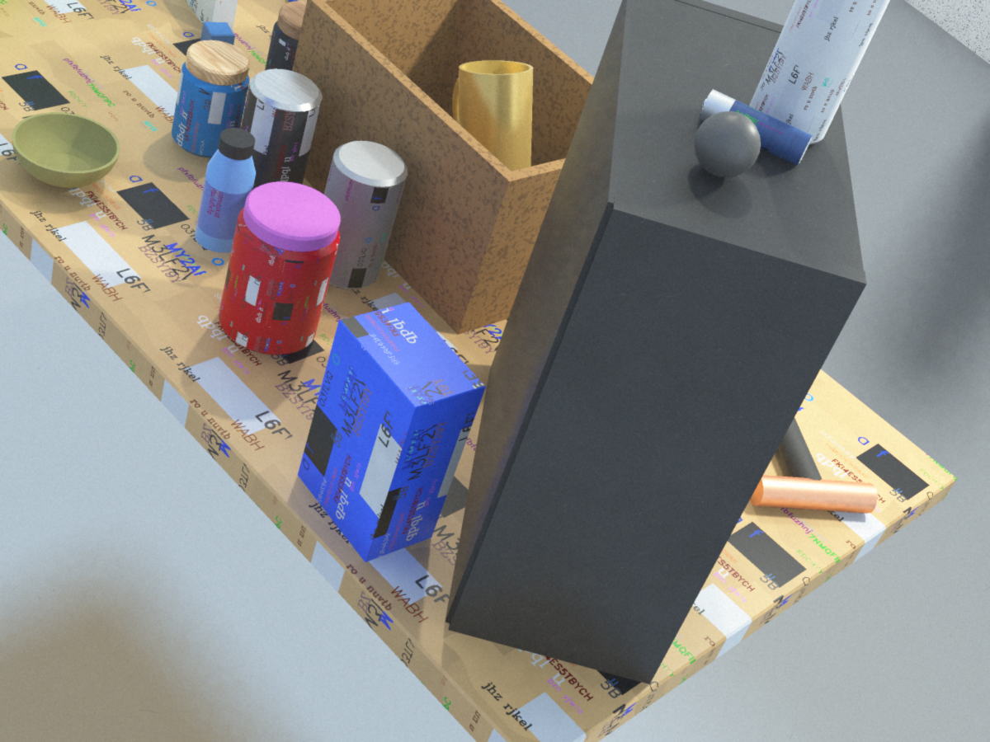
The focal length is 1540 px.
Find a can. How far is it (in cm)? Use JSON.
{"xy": [281, 124], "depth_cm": 137.1}
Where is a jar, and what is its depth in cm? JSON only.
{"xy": [209, 96], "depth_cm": 142.9}
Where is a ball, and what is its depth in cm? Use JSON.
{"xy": [727, 144], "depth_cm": 91.3}
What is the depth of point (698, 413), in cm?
96.8
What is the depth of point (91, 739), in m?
1.71
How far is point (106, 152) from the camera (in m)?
1.41
